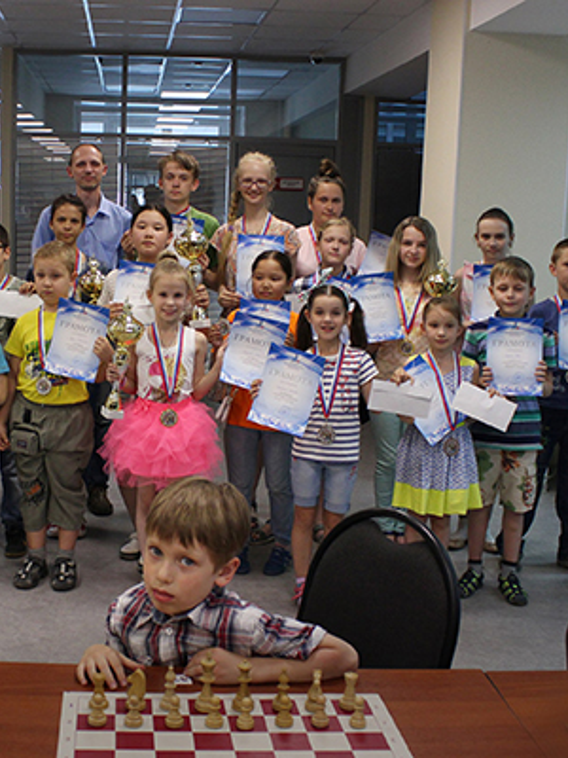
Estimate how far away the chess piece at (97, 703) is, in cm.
123.8
